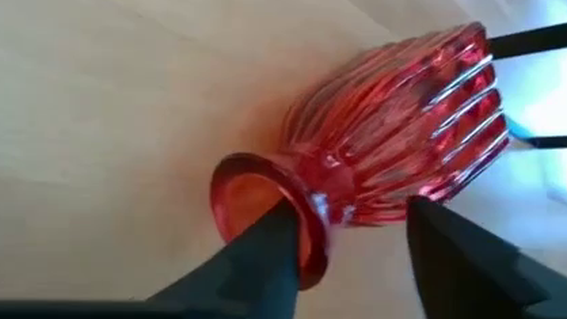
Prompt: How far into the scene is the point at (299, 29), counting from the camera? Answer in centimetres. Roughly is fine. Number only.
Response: 16

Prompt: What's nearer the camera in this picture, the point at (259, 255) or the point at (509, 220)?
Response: point at (259, 255)

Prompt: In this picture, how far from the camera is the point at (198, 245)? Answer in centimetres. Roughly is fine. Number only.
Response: 13

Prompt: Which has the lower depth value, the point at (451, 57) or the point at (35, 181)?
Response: point at (35, 181)

